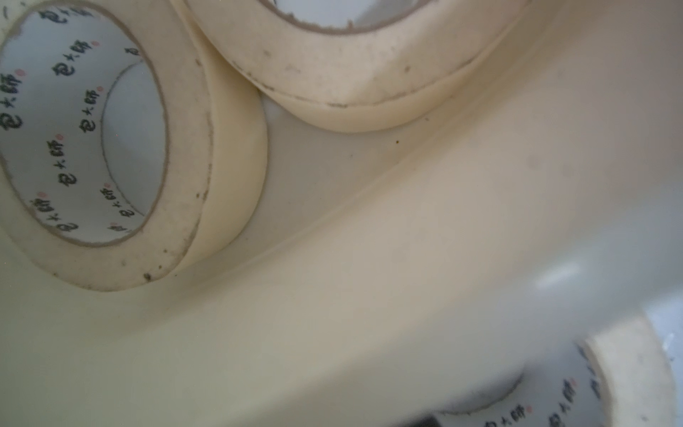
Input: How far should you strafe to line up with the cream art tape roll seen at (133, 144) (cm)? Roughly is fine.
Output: 11 cm left.
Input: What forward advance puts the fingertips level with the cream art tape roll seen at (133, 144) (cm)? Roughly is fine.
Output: 6 cm.
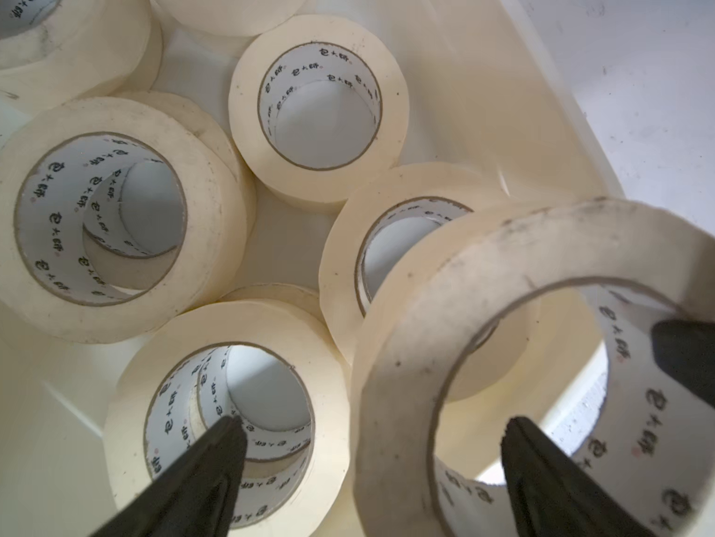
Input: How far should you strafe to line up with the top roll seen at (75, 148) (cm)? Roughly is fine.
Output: 15 cm left.
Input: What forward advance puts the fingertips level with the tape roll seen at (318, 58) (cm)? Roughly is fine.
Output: 19 cm.
